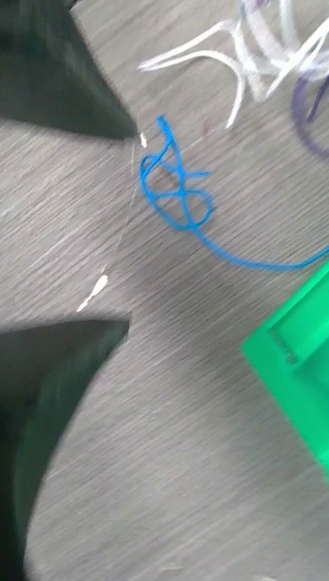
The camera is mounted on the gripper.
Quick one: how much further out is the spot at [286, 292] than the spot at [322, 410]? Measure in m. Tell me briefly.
0.064 meters farther.
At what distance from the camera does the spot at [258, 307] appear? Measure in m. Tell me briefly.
Close to 0.245 meters.
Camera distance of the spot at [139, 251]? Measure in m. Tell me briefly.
Roughly 0.258 meters from the viewpoint.
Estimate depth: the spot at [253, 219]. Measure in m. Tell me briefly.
0.244 meters, roughly.
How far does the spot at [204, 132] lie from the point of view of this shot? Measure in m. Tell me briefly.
Depth: 0.249 meters.
